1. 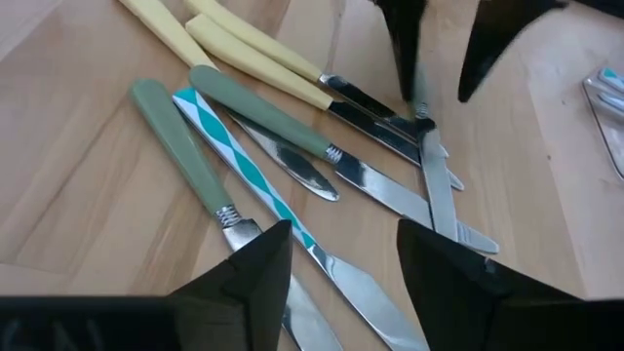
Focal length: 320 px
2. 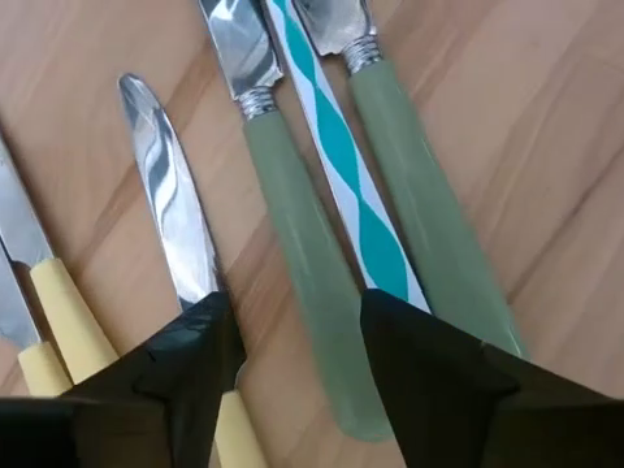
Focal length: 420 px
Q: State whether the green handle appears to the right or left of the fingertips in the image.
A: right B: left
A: A
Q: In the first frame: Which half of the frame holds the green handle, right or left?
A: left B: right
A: A
